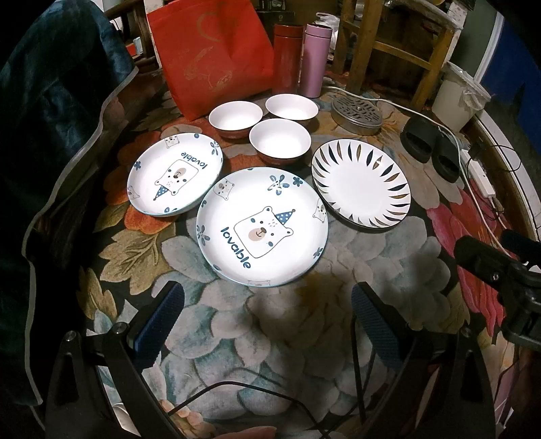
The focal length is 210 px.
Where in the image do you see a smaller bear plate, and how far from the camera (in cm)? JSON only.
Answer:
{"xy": [175, 174], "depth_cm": 35.2}

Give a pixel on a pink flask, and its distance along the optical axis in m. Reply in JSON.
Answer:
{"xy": [316, 59], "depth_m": 0.387}

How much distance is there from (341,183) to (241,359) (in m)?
0.331

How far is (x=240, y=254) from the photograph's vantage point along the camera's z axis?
29.2 centimetres

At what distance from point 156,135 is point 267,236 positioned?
14.74 inches

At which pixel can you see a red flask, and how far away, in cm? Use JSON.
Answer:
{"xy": [286, 61], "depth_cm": 35.8}

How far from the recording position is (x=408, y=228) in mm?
328

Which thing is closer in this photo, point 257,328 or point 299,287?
point 257,328

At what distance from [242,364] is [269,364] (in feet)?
0.117

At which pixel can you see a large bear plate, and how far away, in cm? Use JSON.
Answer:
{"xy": [262, 227], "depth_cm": 31.2}

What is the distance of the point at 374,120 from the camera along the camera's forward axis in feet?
1.354

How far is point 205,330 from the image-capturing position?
0.821 feet

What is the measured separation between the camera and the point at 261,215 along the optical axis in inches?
12.62

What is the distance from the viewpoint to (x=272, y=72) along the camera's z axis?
0.412m

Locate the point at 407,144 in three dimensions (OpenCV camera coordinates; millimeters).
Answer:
(346, -203, 414)

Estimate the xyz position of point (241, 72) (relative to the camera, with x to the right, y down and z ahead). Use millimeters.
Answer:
(-64, -346, 377)

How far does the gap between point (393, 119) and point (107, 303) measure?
82.2 centimetres

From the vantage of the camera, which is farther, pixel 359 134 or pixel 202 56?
pixel 359 134

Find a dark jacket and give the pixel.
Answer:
(51, 135)

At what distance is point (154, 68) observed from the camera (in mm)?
653

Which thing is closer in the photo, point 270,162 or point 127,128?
point 270,162

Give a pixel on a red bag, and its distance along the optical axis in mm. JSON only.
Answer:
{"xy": [210, 51], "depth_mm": 299}

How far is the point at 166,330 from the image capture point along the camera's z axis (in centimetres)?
8.4
